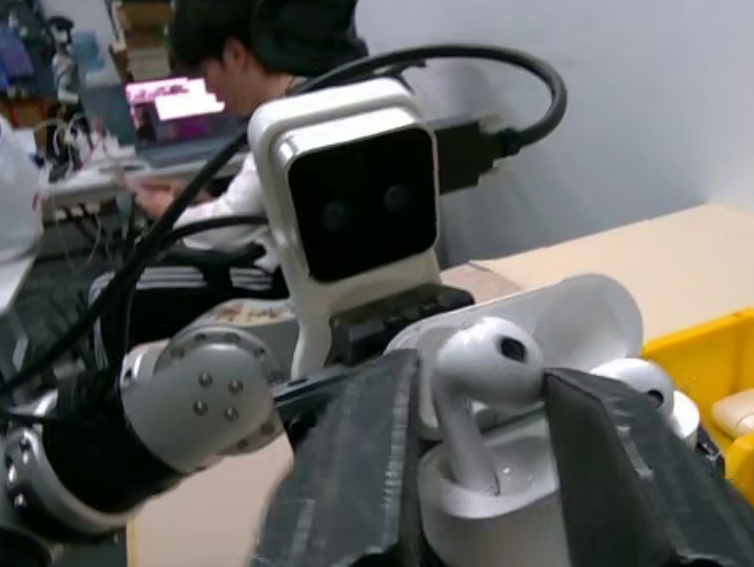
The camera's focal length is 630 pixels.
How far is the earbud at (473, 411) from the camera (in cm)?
10.7
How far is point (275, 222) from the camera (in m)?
0.18
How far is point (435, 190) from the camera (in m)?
0.18
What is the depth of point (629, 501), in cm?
6.7
